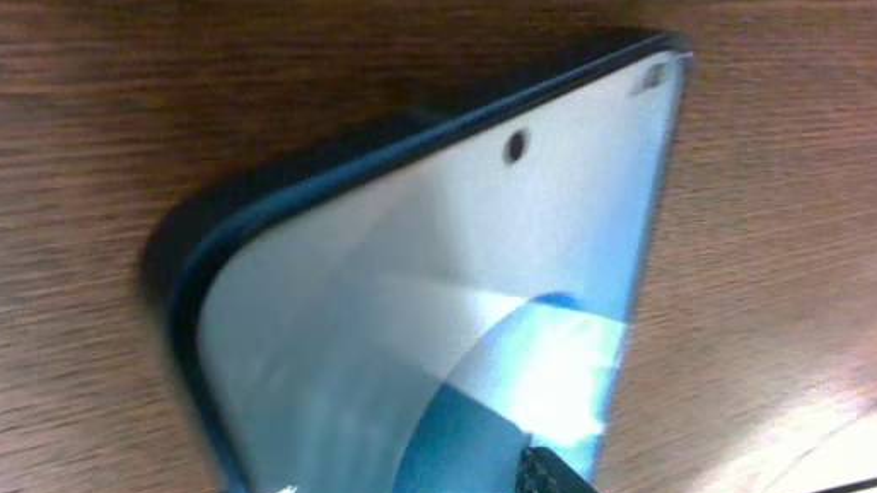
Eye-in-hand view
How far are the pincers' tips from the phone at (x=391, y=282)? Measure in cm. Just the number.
4.1
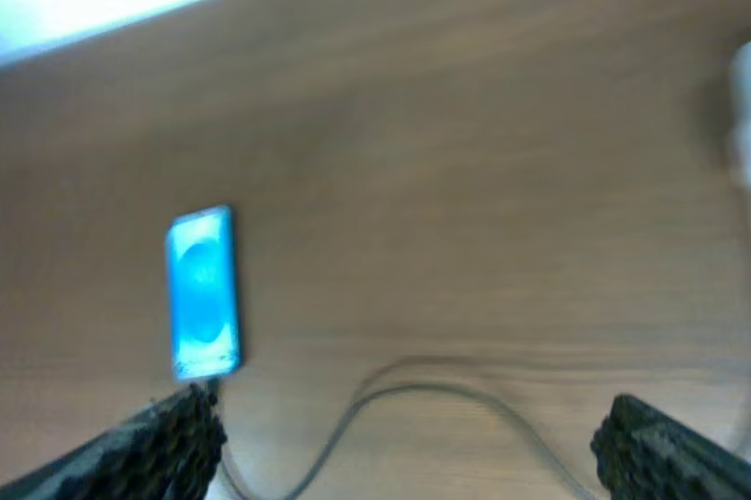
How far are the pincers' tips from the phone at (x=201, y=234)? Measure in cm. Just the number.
41.6
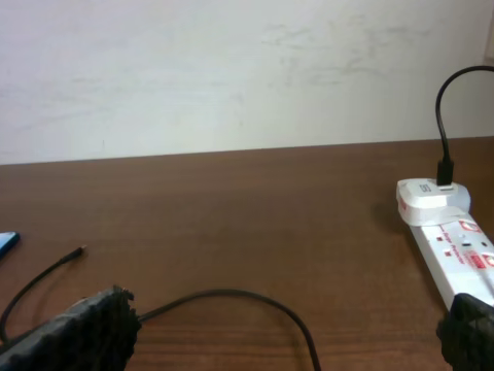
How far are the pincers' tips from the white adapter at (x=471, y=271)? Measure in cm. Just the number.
25.8
